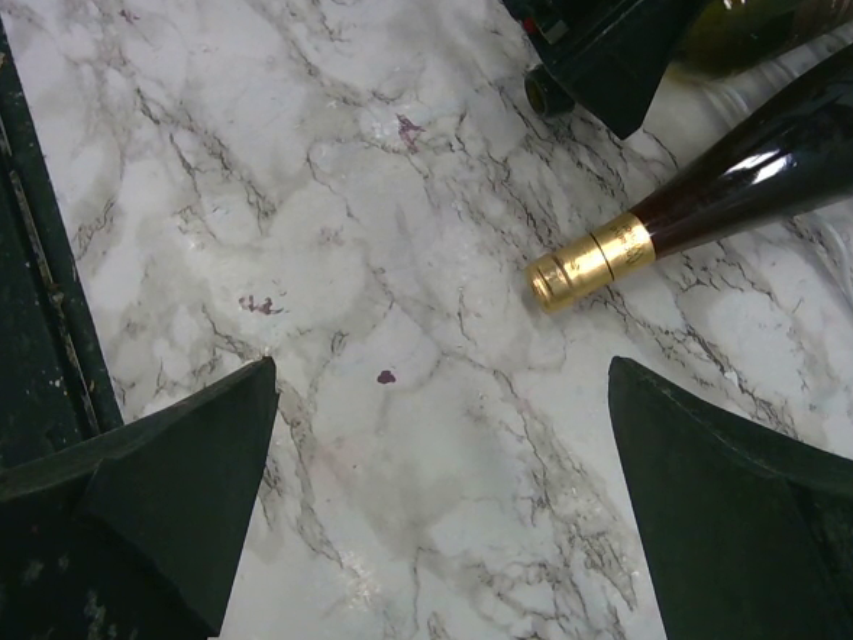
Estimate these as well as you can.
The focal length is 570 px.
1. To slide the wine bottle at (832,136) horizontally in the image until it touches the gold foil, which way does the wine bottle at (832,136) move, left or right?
left
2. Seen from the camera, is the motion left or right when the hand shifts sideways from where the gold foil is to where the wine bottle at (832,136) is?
right
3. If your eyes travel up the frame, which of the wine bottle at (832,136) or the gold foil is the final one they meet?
the wine bottle
